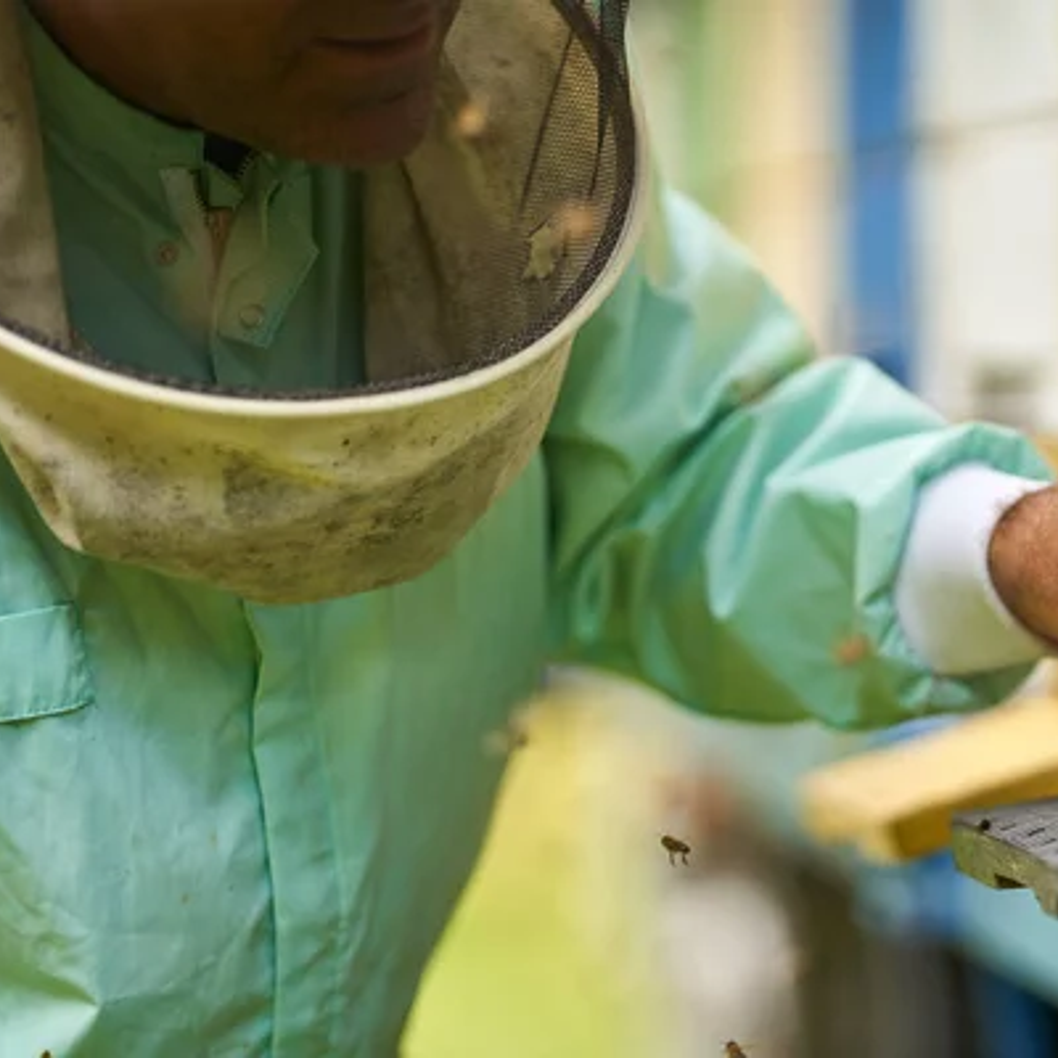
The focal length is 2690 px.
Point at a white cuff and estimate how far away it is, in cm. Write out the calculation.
Location: (961, 575)
Edges: (961, 466), (961, 673)
Apparent size = 673 − 466 = 207 px
True size ≈ 9.0 cm
Depth = focal length × true size / apparent size = 2690 × 9.0 / 207 = 117.0 cm
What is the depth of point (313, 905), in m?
1.129
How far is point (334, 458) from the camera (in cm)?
98.9
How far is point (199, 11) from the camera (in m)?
1.003
